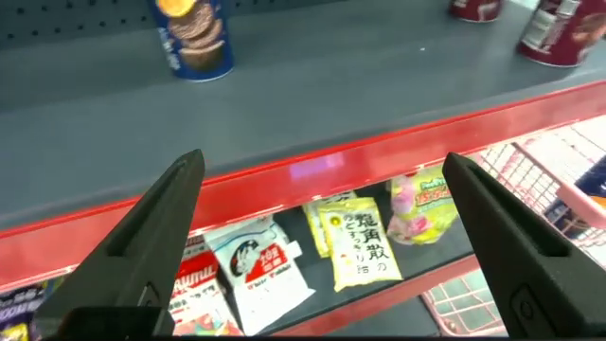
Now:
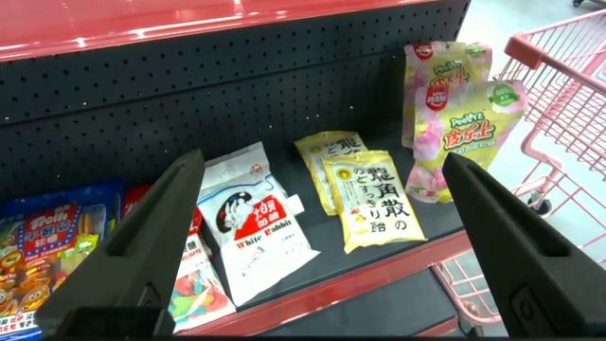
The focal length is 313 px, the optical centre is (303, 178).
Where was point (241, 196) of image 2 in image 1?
[250, 244]
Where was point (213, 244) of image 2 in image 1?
[228, 286]
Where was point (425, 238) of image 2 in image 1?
[402, 278]
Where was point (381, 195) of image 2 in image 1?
[365, 240]
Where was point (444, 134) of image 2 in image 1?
[416, 195]
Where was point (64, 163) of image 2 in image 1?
hidden
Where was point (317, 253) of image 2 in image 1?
[313, 291]
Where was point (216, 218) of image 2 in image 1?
[229, 264]
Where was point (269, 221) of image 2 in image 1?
[273, 265]
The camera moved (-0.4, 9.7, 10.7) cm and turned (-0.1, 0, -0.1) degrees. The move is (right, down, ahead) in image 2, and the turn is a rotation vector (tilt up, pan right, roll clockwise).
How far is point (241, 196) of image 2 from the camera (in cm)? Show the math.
In image 1: (250, 244)
Lens distortion: small
Corrected for the turn = (250, 244) rotated by (0.1, 0, 0.1) degrees = (250, 243)
Parallax in y = 243 - 196 = 47 px
Pixels from centre = 243 - 178 = 65 px
Depth = (focal length * move down - pixels from centre * move ahead) / parallax = (313 * 9.7 - 65 * 10.7) / 47 = (3036.1 - 695.5) / 47 = 2340.6 / 47 = 49.8 cm
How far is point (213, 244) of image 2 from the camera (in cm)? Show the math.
In image 1: (228, 286)
Lens distortion: small
Corrected for the turn = (228, 286) rotated by (0.1, 0, 0.1) degrees = (228, 285)
Parallax in y = 285 - 244 = 41 px
Pixels from centre = 285 - 178 = 107 px
Depth = (focal length * move down - pixels from centre * move ahead) / parallax = (313 * 9.7 - 107 * 10.7) / 41 = (3036.1 - 1144.9) / 41 = 1891.2 / 41 = 46.1 cm
